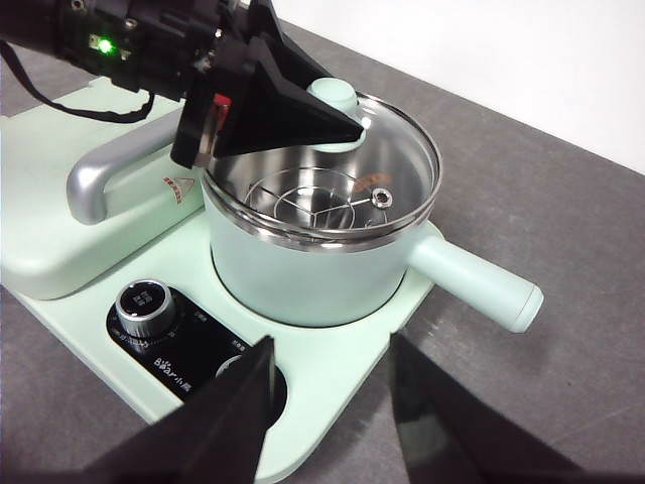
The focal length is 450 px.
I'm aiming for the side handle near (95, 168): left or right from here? Left
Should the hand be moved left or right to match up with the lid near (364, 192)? Right
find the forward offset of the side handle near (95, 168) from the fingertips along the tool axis 18.0 centimeters
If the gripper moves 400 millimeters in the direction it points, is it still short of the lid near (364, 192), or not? No
